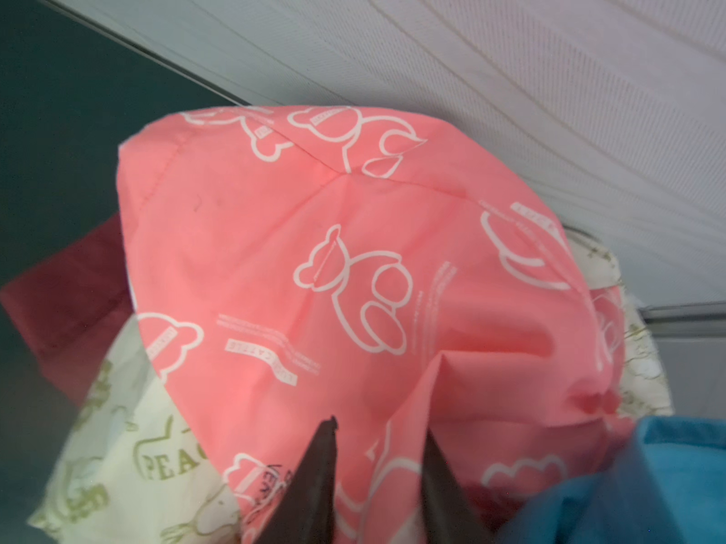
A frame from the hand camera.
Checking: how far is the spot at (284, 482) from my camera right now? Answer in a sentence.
It's roughly 122mm from the lens.
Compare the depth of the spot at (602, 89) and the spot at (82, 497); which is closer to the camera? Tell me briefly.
The spot at (82, 497), by the look of it.
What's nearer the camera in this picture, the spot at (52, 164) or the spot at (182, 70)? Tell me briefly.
The spot at (52, 164), it seems.
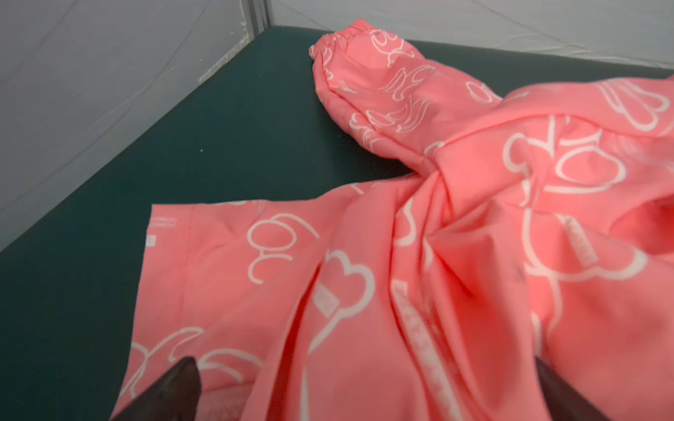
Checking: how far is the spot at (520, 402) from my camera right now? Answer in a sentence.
It's roughly 76mm from the lens.
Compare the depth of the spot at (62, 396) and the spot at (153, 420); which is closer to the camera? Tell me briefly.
The spot at (153, 420), by the look of it.
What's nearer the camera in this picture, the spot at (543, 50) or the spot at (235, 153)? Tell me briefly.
The spot at (235, 153), it seems.
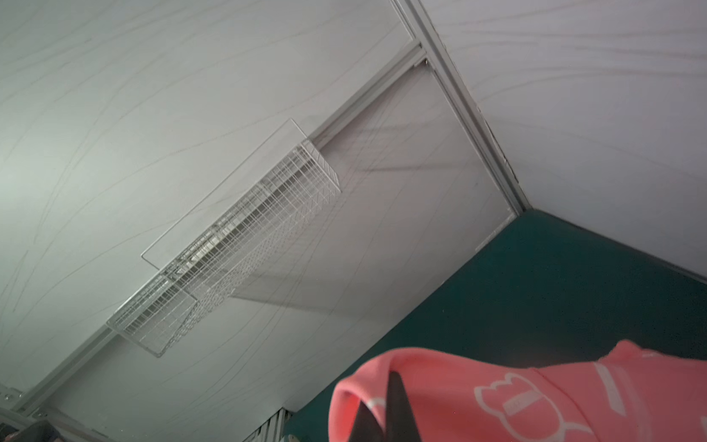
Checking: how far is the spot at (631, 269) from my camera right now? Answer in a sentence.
It's roughly 368mm from the lens.
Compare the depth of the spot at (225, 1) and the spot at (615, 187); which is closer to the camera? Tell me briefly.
The spot at (615, 187), by the look of it.
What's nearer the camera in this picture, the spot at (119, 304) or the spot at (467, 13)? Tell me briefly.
The spot at (467, 13), it seems.
